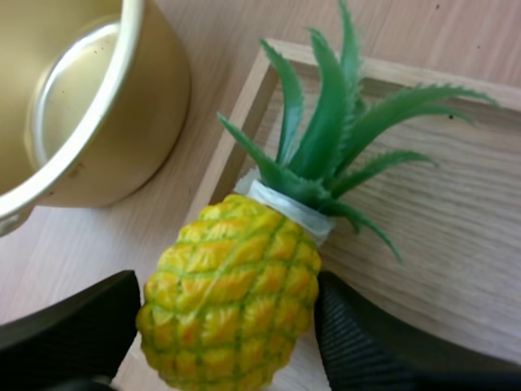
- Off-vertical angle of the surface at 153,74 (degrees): 11 deg
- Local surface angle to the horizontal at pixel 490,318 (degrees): 0 deg
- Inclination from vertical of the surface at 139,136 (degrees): 12 deg
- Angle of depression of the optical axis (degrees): 67 deg
